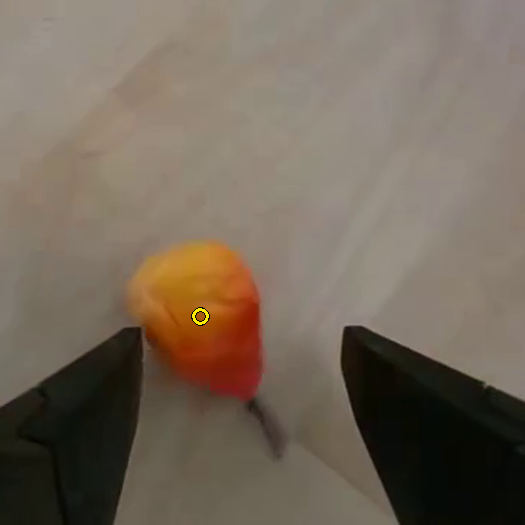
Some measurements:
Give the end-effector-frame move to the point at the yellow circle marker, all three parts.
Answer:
1 cm left, 1 cm up, 0 cm back
